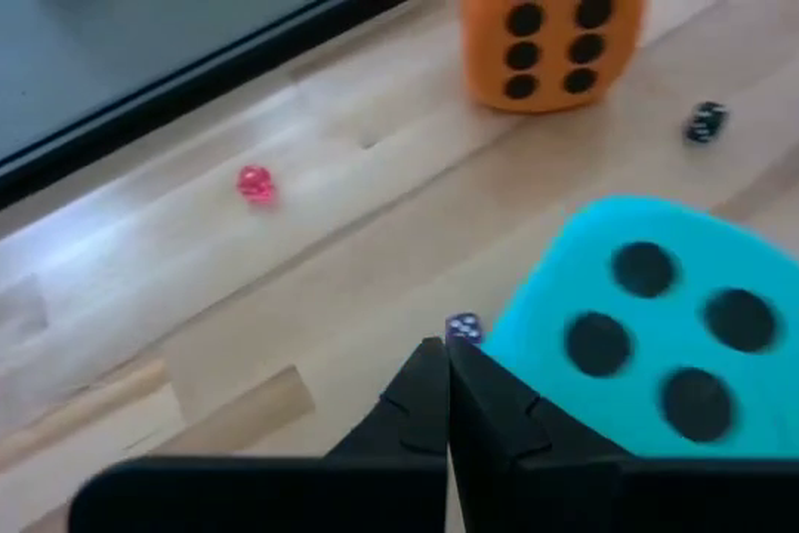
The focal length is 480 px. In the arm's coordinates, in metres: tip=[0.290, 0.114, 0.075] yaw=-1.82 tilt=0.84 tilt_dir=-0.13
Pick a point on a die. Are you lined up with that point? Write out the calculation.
Die: at (672, 330)
Going straight down, the gripper lands at: (458, 425)
Offset right in the image ≈ 0.056 m
Offset up in the image ≈ 0.008 m
Image right, in the arm's axes = (cos(yaw), sin(yaw)) = (cos(-1.82), sin(-1.82)) = (-0.247, -0.969)
Image up, in the arm's axes = (-sin(yaw), cos(yaw)) = (0.969, -0.247)
Move = offset right × image right + offset up × image up = 0.056 × (-0.247, -0.969) + 0.008 × (0.969, -0.247) = (-0.006, -0.056) m
New position = tip + move = (0.290, 0.114) + (-0.006, -0.056) = (0.284, 0.058) m
Length of the move = √((-0.006)² + (-0.056)²) = 0.056 m
Lined up (within 0.02 m)? 0.056 ≥ 0.02, so no
